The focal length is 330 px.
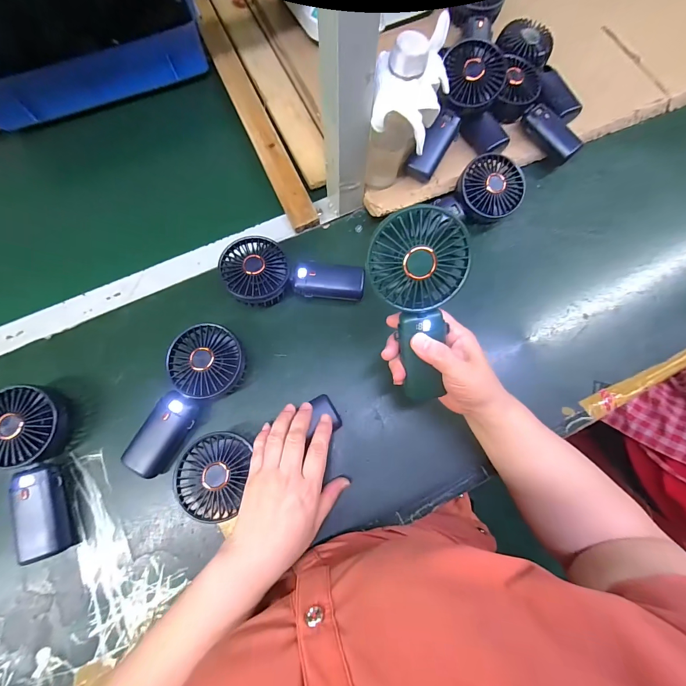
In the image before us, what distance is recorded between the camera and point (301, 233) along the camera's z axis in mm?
472

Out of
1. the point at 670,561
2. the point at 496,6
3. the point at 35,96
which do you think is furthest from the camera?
the point at 496,6

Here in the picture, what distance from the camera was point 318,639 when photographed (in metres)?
0.19

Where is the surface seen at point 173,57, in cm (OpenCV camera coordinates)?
(-27.0, -45.5, 51.9)

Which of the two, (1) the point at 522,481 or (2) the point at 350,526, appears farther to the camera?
(2) the point at 350,526

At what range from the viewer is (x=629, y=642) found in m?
0.16

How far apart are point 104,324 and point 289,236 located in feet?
0.90

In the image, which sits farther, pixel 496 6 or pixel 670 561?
pixel 496 6

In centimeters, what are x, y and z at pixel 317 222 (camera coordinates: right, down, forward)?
(-3.7, -17.4, 47.2)

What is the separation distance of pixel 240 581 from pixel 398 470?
194 millimetres

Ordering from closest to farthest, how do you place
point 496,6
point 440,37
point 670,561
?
point 670,561 → point 440,37 → point 496,6

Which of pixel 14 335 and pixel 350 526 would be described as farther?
pixel 14 335

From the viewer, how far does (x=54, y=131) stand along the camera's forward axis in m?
0.59

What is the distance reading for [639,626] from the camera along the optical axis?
0.16 metres

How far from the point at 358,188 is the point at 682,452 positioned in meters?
0.62

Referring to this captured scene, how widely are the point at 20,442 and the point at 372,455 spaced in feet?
1.27

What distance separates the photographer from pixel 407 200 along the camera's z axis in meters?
0.47

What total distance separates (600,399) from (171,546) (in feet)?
1.76

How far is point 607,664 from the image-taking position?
0.492 feet

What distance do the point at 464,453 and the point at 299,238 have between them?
1.172 ft

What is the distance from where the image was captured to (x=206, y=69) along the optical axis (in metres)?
0.55

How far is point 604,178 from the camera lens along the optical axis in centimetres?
51.8

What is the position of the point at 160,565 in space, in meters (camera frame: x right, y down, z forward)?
(-0.198, 0.242, 0.355)
